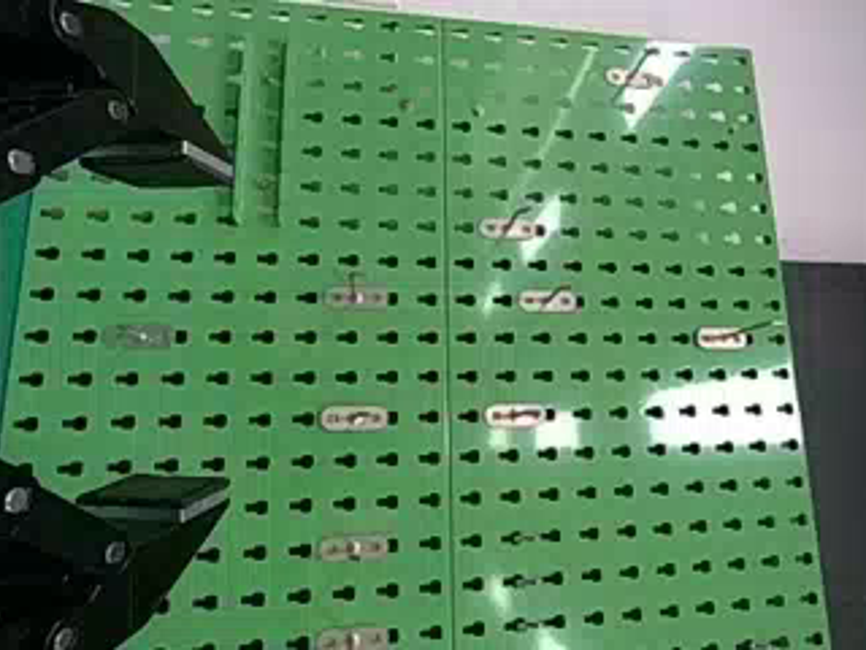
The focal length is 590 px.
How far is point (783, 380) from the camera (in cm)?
92.6
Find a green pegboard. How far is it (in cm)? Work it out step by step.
Location: (602, 529)
Opposite edges: (17, 325), (783, 325)
Size in the image = 783 - 17 = 766 px
True size ≈ 110.2 cm
Distance = focal length * true size / size in the image = 590 * 110.2 / 766 = 84.9 cm
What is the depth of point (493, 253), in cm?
87.7
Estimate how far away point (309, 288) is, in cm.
81.5
